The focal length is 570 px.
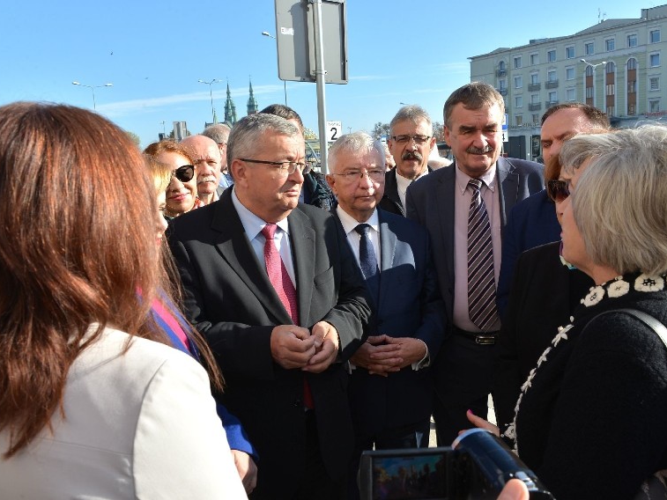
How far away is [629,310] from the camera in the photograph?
4.60ft

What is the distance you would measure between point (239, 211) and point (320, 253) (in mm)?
431

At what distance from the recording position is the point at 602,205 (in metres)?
1.56

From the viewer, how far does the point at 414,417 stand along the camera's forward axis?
2.98 m

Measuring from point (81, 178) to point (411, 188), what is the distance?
2.76m

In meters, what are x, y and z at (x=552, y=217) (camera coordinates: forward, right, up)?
(2.81, 1.10, 0.16)

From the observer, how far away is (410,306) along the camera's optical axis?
305 cm

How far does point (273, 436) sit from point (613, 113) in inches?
2885

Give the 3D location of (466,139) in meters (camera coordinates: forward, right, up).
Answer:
(3.39, 0.80, 0.67)

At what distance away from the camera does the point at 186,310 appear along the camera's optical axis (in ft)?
7.88

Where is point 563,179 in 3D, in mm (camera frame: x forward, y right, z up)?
(2161, 885, 273)

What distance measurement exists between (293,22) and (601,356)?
181 inches

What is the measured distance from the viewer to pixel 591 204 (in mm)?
1582

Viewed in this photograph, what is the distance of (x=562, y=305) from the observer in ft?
7.01

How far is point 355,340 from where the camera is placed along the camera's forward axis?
2588 mm

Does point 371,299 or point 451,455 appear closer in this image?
point 451,455

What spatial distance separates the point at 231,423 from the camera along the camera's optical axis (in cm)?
212

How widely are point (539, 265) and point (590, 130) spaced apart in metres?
1.11

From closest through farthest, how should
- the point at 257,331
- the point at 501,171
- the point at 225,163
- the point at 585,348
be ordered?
1. the point at 585,348
2. the point at 257,331
3. the point at 501,171
4. the point at 225,163

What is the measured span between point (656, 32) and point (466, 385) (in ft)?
239

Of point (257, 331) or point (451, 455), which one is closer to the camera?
point (451, 455)

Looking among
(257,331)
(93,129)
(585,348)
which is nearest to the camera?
(93,129)

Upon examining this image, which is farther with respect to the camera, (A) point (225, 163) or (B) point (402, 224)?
(A) point (225, 163)
